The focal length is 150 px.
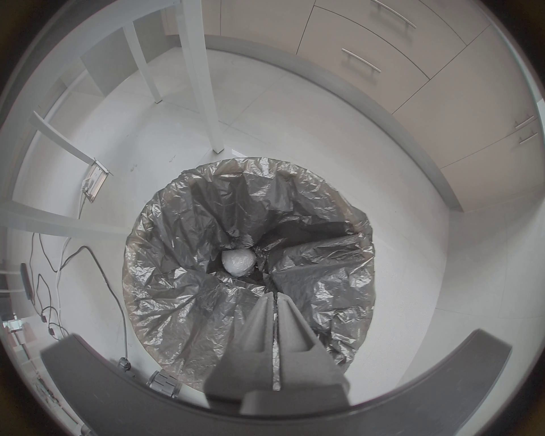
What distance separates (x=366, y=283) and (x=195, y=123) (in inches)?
21.86

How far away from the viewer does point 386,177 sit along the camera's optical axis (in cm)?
49.9

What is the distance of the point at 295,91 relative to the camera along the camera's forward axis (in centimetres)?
48.5

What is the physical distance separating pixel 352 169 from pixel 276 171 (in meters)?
0.47

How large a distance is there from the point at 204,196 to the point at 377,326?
665 millimetres

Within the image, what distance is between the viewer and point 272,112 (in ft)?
1.45

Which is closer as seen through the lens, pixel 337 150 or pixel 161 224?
pixel 161 224

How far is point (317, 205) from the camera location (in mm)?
121

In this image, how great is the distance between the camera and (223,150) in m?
0.38

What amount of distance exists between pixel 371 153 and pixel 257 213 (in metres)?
0.62

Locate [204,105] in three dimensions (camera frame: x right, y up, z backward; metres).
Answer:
(-0.125, 0.208, -0.212)

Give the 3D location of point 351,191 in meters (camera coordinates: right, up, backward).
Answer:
(0.261, 0.090, -0.446)

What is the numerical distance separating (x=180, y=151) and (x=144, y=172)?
0.12 m

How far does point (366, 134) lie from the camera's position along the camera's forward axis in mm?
520

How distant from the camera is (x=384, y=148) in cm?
53.3

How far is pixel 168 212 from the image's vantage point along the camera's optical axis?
94 mm

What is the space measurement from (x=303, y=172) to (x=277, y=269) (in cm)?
10.5

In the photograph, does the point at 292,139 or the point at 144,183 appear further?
the point at 292,139

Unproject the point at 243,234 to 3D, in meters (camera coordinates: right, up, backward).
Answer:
(-0.033, -0.019, -0.169)

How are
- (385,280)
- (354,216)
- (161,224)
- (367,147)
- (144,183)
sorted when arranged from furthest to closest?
(367,147), (385,280), (144,183), (354,216), (161,224)

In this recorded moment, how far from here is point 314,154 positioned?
0.44 metres

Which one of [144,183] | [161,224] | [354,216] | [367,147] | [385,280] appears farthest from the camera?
[367,147]

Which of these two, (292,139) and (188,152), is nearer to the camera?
(188,152)
